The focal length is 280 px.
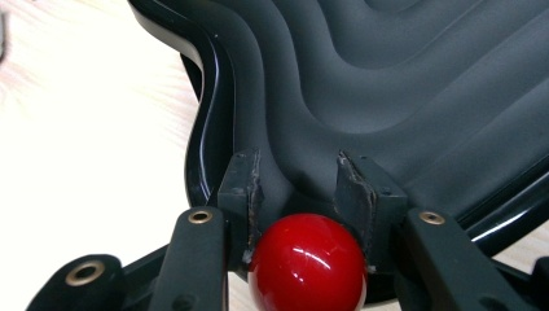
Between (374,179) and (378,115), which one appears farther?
(378,115)

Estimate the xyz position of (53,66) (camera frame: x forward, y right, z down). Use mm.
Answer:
(311, -246, -99)

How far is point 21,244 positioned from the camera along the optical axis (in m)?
0.222

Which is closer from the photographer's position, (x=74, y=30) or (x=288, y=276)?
(x=288, y=276)

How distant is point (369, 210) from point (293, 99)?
4.54 inches

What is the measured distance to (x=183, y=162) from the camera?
24.9cm

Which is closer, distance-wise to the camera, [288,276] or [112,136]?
[288,276]

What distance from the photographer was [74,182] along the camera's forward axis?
24.5cm

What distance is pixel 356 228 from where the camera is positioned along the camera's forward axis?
88 millimetres

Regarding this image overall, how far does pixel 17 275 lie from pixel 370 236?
0.873 ft

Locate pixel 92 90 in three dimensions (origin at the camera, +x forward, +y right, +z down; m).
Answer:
(0.293, -0.190, -0.068)

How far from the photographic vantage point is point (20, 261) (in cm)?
21.6

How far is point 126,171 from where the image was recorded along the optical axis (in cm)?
24.7

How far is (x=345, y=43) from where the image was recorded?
0.180 metres

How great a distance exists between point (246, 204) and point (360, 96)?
125mm

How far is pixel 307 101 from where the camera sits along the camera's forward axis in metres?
0.180

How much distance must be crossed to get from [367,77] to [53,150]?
11.04 inches
